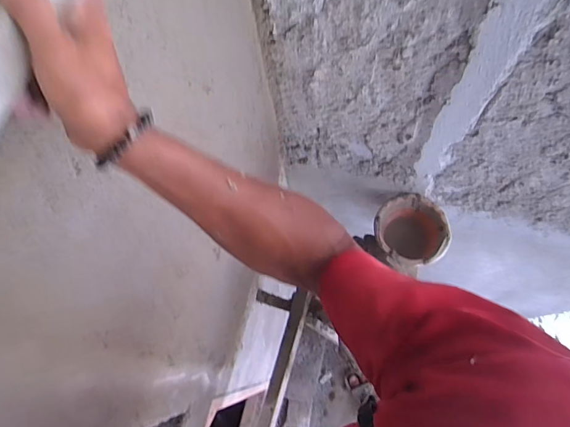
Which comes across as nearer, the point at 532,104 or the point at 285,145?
the point at 532,104

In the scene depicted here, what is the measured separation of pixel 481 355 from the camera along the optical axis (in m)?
0.221

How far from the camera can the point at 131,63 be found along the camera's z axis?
0.496 m

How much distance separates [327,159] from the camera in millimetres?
1374

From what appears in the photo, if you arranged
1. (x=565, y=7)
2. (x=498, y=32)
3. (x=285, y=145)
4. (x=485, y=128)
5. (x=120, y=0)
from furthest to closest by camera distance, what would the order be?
(x=285, y=145)
(x=485, y=128)
(x=498, y=32)
(x=565, y=7)
(x=120, y=0)

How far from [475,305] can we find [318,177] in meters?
1.203

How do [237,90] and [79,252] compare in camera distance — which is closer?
[79,252]

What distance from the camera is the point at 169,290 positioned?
0.767m

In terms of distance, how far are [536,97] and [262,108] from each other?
0.659 meters

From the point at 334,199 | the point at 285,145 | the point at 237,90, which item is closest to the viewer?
the point at 237,90

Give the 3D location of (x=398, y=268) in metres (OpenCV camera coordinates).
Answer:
(0.395, 0.189, 1.377)

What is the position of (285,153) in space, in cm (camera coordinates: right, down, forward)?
(0.7, -21.0, 141.2)

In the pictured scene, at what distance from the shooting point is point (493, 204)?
140.1cm

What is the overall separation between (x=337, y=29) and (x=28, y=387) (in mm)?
778

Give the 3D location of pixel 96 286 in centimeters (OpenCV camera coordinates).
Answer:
(-23.5, 9.2, 53.3)

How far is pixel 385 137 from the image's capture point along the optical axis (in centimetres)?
116.4

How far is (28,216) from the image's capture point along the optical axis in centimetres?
40.0

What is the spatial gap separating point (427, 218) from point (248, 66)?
0.955 metres

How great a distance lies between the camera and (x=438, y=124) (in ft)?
3.320

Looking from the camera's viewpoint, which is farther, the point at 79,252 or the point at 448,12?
the point at 448,12

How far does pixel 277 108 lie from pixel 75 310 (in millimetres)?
825

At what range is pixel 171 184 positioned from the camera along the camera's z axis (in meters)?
0.331

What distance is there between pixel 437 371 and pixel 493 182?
121.4cm
